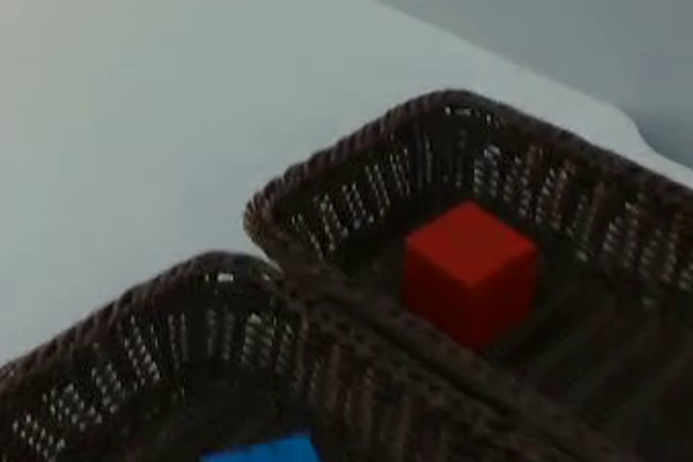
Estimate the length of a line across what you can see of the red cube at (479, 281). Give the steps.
True span ≈ 7.5 cm
Opposite edges: (412, 235), (527, 313)
Apparent span = √((527 − 412)² + (313 − 235)²) = 139 px
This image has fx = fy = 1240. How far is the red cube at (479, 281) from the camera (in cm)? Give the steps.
Depth = focal length × true span / apparent span = 1240 × 7.5 / 139 = 66.9 cm
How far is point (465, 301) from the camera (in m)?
0.62
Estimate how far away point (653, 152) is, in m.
0.81
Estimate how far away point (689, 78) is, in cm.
80.2
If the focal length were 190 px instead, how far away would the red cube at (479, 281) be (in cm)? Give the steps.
Depth = focal length × true span / apparent span = 190 × 7.5 / 139 = 10.3 cm
